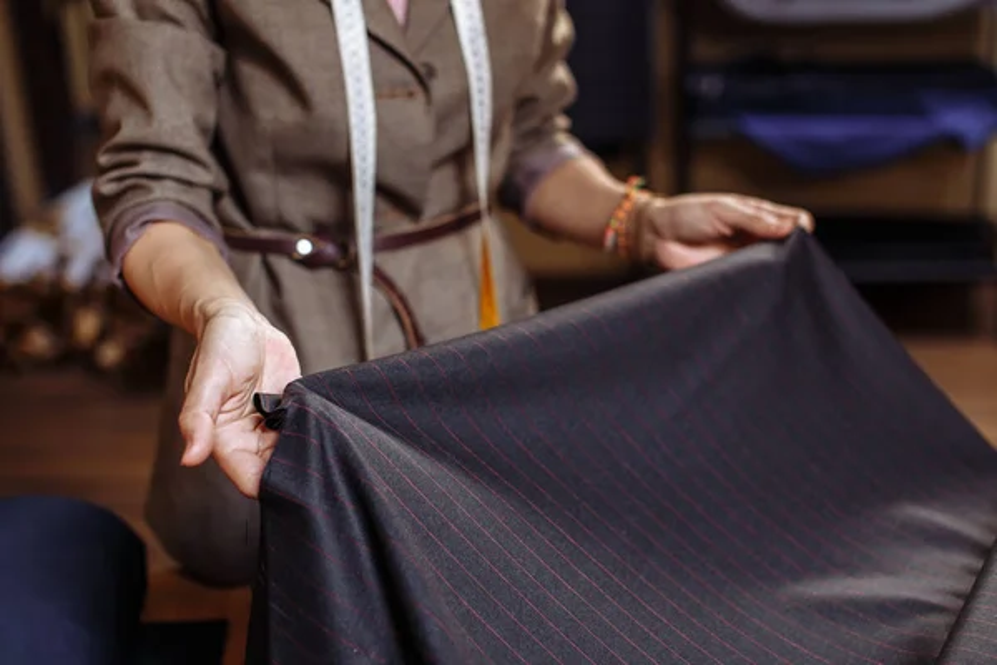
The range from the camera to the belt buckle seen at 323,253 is 1.5 meters.
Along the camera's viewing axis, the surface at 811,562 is 1.4 meters out.
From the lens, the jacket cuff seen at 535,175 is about 1.7 meters away.
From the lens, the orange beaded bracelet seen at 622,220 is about 1.6 meters away.
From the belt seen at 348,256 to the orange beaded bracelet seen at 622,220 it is 0.3 meters.
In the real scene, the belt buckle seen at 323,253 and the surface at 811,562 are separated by 0.5 meters, point to point.
